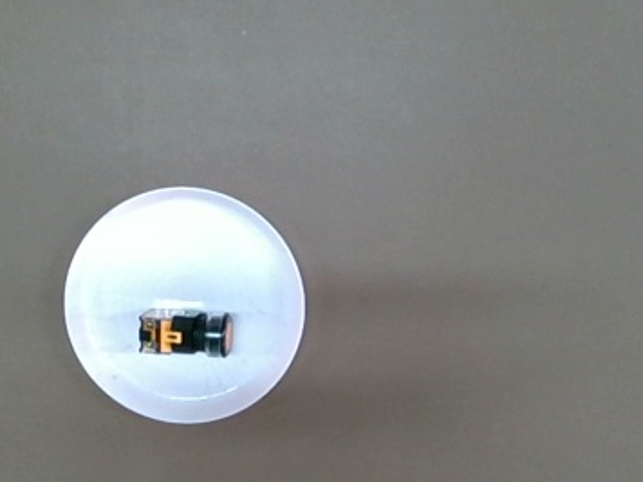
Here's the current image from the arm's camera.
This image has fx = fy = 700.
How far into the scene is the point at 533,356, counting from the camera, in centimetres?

About 56.6 cm.

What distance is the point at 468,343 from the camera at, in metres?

About 0.562 m.

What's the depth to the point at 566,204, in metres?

About 0.556 m.

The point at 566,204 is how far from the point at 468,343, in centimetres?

About 12.9 cm.

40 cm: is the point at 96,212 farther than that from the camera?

Yes.

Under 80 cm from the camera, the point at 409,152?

Yes.

